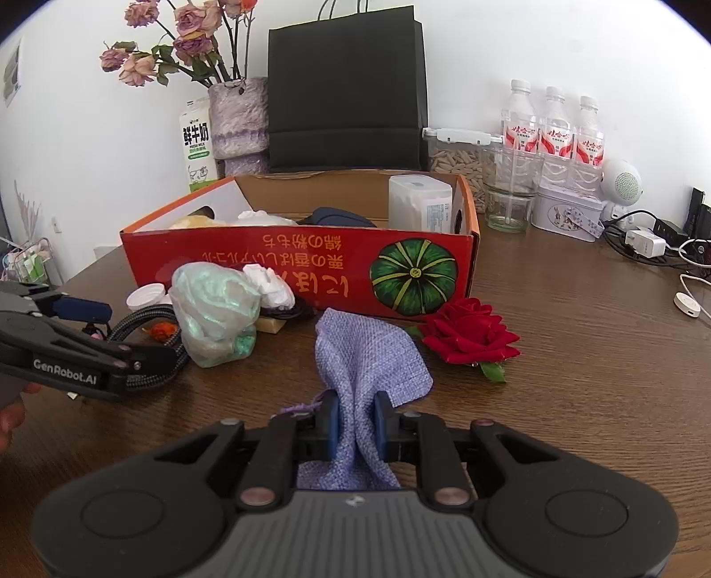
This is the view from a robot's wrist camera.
camera depth of pixel column 284, row 254: 23.2 centimetres
range to the brown wooden table at column 578, row 356: 20.0 centimetres
the small drawstring pouch at column 369, row 356 z-depth: 15.6 centimetres
